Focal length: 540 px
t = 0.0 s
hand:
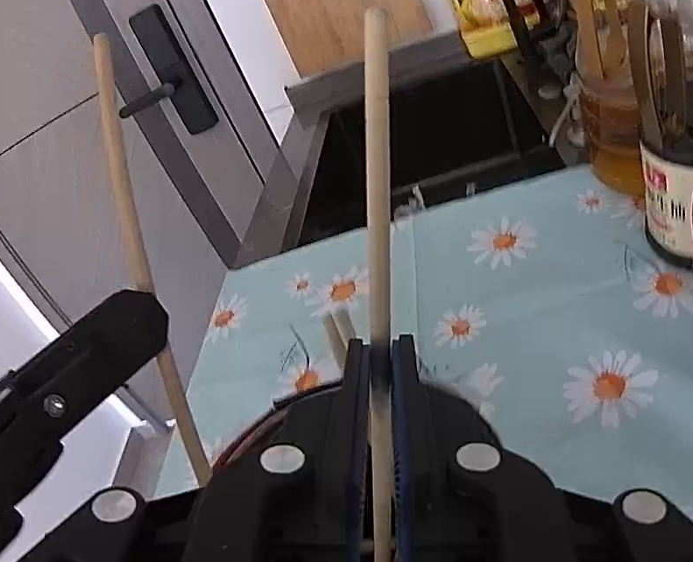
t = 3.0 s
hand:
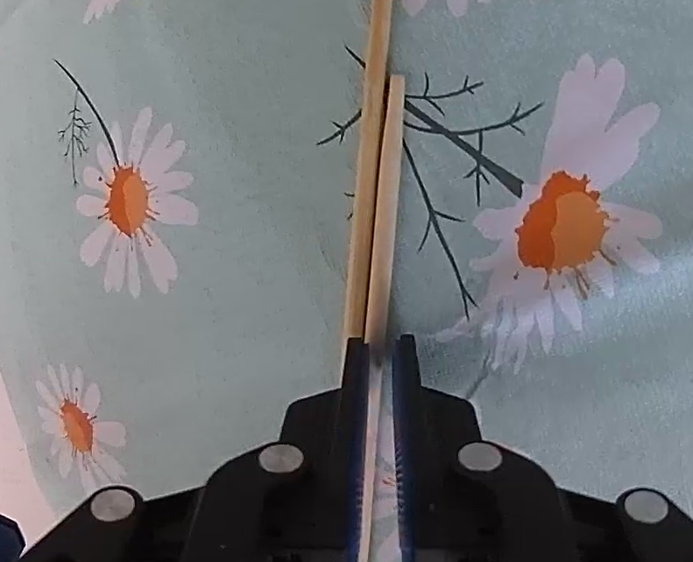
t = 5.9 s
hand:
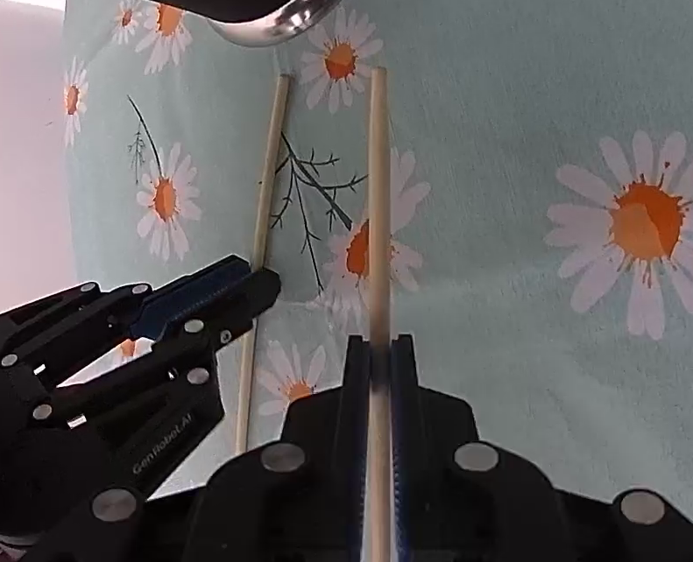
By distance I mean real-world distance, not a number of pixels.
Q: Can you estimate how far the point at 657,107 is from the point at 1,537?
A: 217 mm.
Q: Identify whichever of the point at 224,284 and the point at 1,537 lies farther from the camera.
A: The point at 224,284.
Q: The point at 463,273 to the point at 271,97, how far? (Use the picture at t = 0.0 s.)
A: 685 mm.
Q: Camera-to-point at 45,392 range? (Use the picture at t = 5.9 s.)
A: 149 mm.
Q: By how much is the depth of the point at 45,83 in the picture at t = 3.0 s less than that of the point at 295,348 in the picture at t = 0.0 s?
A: 281 mm.
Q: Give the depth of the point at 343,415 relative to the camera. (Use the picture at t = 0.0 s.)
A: 94 mm.
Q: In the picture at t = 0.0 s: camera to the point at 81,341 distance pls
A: 123 mm.
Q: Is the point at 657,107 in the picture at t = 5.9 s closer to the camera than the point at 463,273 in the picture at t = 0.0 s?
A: Yes.
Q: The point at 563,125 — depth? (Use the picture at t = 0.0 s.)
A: 569 mm.
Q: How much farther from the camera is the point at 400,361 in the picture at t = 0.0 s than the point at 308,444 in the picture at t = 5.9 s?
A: 21 mm.
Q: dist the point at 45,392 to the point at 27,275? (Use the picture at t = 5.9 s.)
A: 1370 mm.
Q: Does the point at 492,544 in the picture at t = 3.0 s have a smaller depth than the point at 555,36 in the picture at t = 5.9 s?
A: Yes.
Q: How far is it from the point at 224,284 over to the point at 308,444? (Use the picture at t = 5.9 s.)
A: 139 mm.
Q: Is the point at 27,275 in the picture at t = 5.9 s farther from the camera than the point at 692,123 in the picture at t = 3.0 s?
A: Yes.
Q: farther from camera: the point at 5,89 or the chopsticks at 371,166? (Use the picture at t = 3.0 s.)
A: The point at 5,89.
